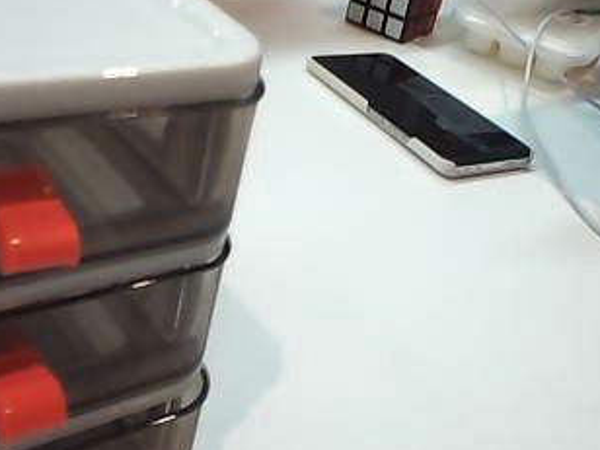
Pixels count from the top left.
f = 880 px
| the surface at (226, 314)/the surface at (513, 228) farther from lens | the surface at (513, 228) |
| true distance the surface at (339, 125) to the surface at (265, 26) | 17.7 centimetres |
| the surface at (339, 125) z-depth | 57.9 centimetres |
| viewer distance to the surface at (445, 285) | 44.1 centimetres |
| dist the surface at (186, 427) to the surface at (445, 285) | 19.8 centimetres |
| farther from viewpoint the surface at (186, 427) vs the surface at (57, 390) | the surface at (186, 427) |
